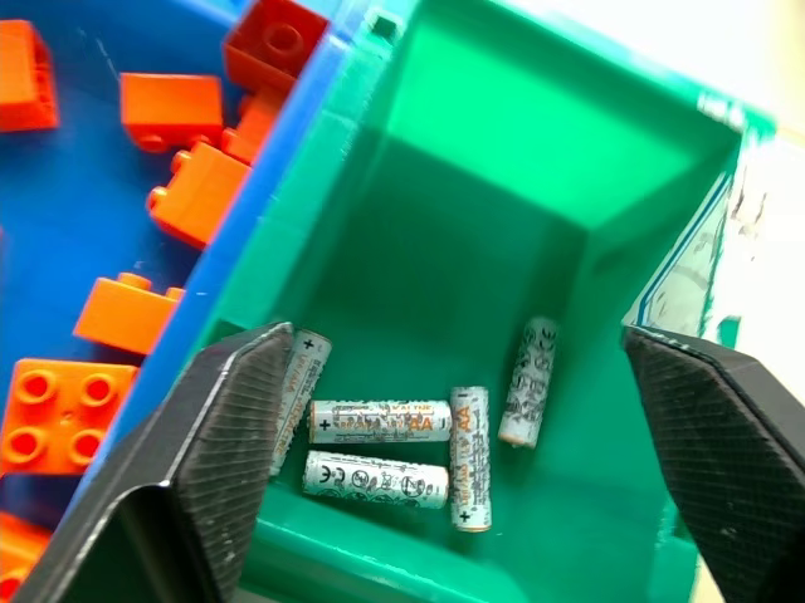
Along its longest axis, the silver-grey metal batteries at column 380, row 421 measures 0.048m.
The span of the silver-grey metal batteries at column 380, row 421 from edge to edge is 0.014m.
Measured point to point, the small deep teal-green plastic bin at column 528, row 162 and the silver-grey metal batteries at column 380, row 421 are 0.112m apart.
